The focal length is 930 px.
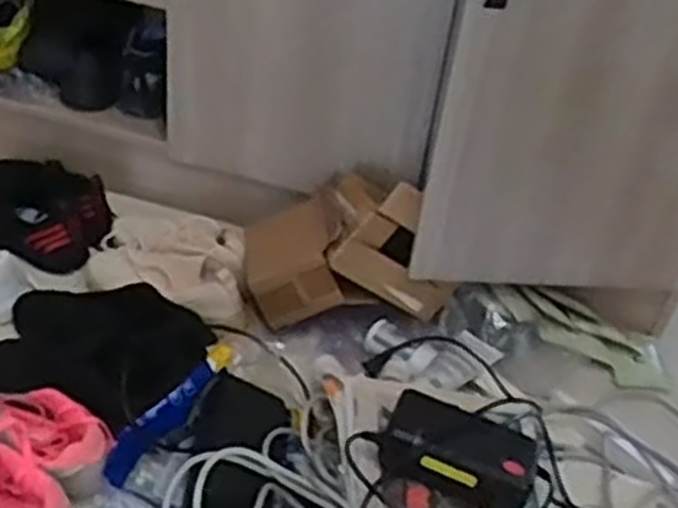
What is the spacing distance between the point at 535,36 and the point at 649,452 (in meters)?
0.51

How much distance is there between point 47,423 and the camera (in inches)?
40.81

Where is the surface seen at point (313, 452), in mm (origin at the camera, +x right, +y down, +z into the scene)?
(-29, 225, 1054)

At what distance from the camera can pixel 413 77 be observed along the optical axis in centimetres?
123.1

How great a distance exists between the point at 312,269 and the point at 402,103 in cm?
25.5

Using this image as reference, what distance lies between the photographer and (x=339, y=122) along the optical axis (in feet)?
4.35

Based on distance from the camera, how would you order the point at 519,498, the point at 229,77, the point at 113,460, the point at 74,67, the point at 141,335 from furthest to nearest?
the point at 74,67
the point at 229,77
the point at 141,335
the point at 113,460
the point at 519,498

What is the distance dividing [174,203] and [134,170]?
80mm

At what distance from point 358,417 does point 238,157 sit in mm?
503

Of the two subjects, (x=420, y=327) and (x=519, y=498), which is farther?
(x=420, y=327)

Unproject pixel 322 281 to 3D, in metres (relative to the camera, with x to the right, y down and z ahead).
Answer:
(-0.022, 0.037, 1.248)

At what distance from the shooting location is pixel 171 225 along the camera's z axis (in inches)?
51.46

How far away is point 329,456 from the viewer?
1.05 metres

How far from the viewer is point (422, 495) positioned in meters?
0.93

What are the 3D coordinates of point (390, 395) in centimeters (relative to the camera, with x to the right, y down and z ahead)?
(5.7, 15.7, 103.3)

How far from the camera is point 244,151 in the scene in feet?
4.47

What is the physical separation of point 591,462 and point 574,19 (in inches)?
19.73

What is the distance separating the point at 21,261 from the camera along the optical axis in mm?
1303

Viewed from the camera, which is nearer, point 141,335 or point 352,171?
point 141,335

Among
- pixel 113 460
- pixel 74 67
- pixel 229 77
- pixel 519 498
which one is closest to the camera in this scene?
pixel 519 498

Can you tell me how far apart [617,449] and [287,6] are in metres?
0.70

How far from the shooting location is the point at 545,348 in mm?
1271
